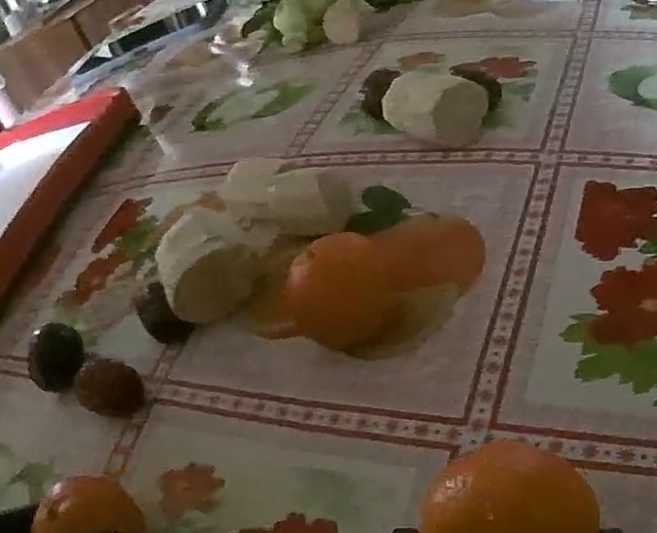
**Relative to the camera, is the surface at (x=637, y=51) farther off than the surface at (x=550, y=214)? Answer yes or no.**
Yes.

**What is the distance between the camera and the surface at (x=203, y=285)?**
0.203 m.

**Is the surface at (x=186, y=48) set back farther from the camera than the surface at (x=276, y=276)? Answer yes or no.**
Yes.

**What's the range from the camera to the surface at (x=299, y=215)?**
0.221 m.

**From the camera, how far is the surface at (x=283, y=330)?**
0.204 m.

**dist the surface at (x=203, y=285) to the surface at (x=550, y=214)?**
0.121 m.

